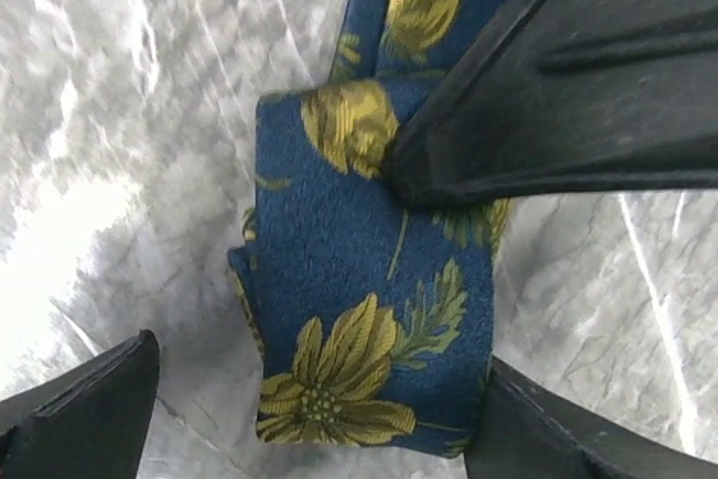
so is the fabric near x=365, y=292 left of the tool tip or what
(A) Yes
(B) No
(B)
